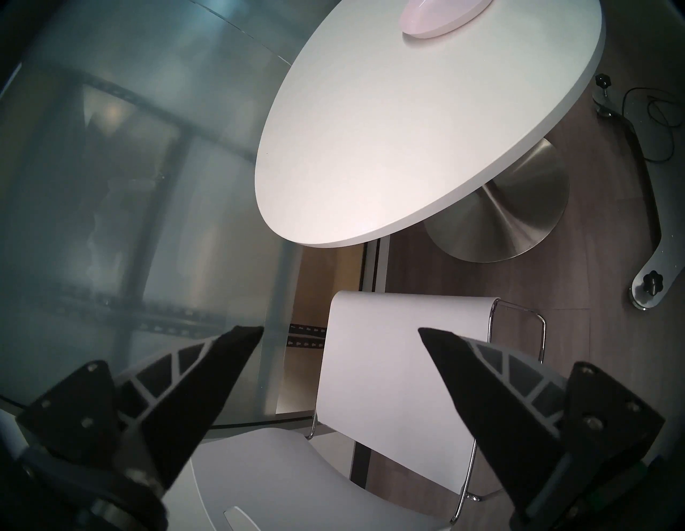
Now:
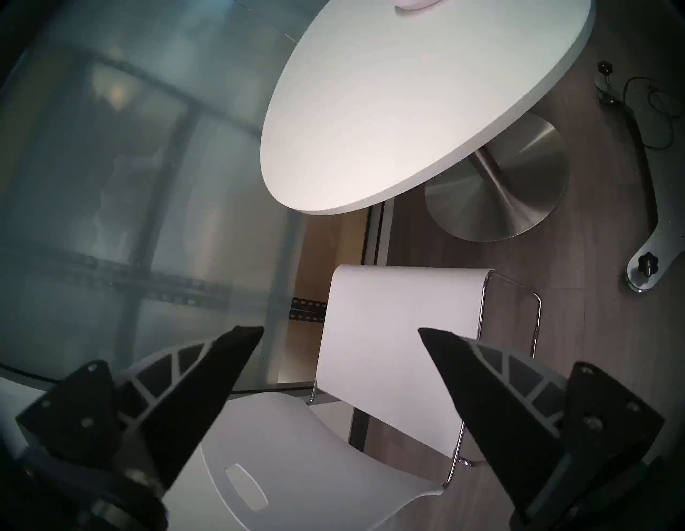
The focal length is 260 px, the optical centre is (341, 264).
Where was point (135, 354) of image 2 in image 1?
hidden
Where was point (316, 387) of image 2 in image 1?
[316, 419]
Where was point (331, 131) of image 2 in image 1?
[326, 159]
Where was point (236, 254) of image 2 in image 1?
[231, 280]
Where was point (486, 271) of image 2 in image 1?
[492, 300]
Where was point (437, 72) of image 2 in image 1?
[437, 98]
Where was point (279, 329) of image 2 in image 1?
[276, 356]
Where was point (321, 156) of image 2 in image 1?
[316, 185]
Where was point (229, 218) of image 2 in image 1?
[224, 243]
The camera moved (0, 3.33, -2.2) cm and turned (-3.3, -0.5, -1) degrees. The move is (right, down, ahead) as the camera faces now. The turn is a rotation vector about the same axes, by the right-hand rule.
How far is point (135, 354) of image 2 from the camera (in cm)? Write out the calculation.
In image 1: hidden, so can't triangulate
Estimated depth ≈ 62.6 cm
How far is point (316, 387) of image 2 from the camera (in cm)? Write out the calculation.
In image 1: (316, 419)
Lens distortion: too large to triangulate
Estimated depth ≈ 78.0 cm
